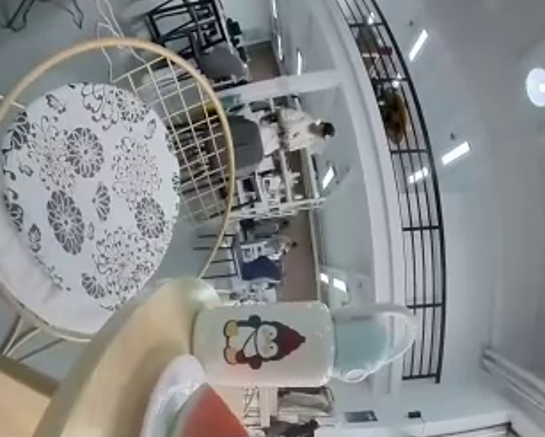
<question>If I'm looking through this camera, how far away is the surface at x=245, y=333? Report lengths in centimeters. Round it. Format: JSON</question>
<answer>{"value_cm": 22}</answer>
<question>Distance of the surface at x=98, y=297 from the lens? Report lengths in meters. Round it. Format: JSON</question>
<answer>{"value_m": 0.39}</answer>
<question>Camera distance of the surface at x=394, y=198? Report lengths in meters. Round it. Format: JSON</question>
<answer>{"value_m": 4.31}</answer>
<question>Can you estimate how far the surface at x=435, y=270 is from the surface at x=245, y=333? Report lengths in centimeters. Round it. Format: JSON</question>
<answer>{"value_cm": 502}</answer>
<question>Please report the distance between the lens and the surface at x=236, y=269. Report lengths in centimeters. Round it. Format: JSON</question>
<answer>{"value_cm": 279}</answer>
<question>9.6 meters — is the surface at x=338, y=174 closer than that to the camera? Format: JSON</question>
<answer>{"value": true}</answer>
